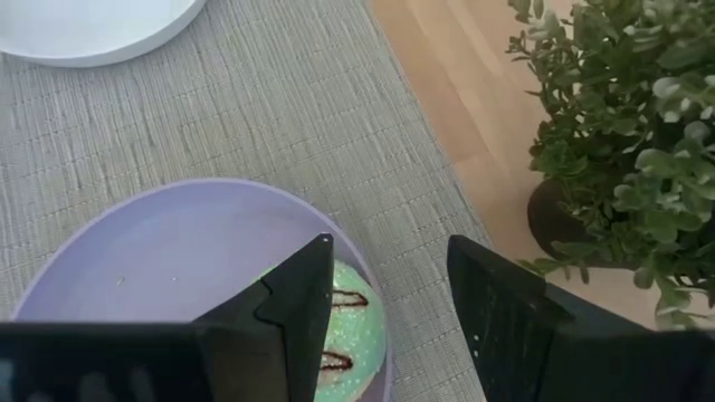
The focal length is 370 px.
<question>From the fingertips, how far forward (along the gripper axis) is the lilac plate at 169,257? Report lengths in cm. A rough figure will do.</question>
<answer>10</answer>
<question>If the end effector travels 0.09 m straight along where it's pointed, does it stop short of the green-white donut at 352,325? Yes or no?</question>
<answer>no</answer>
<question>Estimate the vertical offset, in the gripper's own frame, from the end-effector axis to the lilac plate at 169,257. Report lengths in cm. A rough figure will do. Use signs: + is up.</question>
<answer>-5</answer>
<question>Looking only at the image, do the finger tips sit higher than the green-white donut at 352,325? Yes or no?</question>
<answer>yes</answer>
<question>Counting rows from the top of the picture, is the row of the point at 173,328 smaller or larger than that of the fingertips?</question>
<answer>larger</answer>
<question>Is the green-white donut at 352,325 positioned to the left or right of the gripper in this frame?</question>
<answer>left</answer>
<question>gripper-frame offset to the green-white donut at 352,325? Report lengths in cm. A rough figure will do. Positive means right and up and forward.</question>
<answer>(-1, -6, 5)</answer>
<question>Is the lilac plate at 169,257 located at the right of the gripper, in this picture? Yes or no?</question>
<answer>no</answer>
